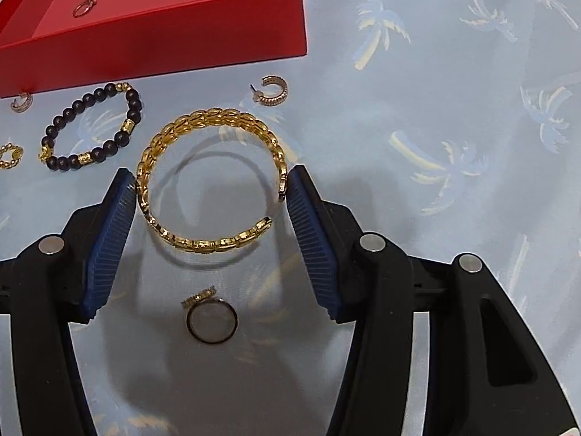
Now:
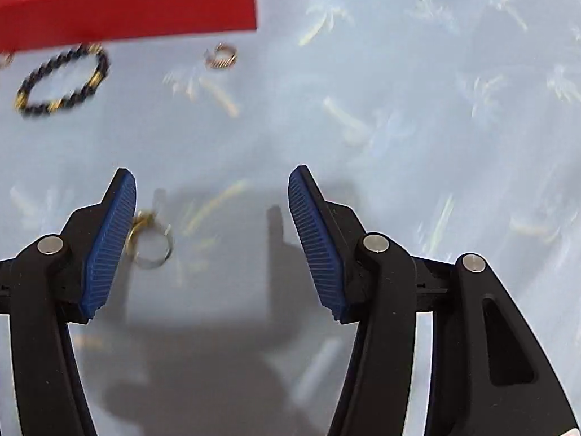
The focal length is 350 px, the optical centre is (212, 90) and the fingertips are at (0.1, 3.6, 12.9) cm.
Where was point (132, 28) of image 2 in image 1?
[164, 59]
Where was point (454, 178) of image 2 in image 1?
[528, 212]
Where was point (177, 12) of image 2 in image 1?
[215, 41]
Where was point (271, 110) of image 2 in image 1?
[334, 152]
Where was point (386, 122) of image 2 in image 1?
[459, 156]
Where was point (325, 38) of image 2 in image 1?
[381, 58]
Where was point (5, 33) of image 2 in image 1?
[21, 71]
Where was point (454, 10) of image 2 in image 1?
[507, 12]
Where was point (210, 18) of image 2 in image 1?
[251, 43]
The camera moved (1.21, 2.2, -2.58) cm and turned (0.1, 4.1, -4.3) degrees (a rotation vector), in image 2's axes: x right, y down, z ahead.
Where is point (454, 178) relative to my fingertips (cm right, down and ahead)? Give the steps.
Same point in image 1: (528, 212)
Lens distortion: too large to triangulate
Estimated depth ≈ 13.5 cm
Right of the camera ≈ 11.7 cm
Down from the camera ≈ 4.2 cm
Offset = (right, down, depth) - fingertips = (11.7, 4.2, 13.5) - (0.1, 3.6, 12.9) = (11.6, 0.6, 0.6) cm
Would the fingertips close on that exact spot? no
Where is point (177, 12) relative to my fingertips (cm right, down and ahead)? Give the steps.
Same point in image 1: (215, 41)
Lens distortion: small
Without the rotation = (215, 41) rotated by (-0.1, -4.1, 4.3) degrees = (194, 41)
Shift in y = 41 - 12 = 29 px
Pixels from centre = 41 - 90 = -49 px
Depth = (focal length × move down - pixels from centre × move ahead) / shift = (350 × 2.2 - (-49) × (-2.58)) / 29 = (770 - 126.42) / 29 = 643.58 / 29 = 22.2 cm
Right of the camera = (x - centre x) × depth / focal length = (177 - 212) × 22.2 / 350 = -2.2 cm
Down from the camera = (y - centre y) × depth / focal length = (12 - 90) × 22.2 / 350 = -4.9 cm
Offset = (right, down, depth) - fingertips = (-2.2, -4.9, 22.2) - (0.1, 3.6, 12.9) = (-2.3, -8.5, 9.3) cm
Would the fingertips close on that exact spot? no
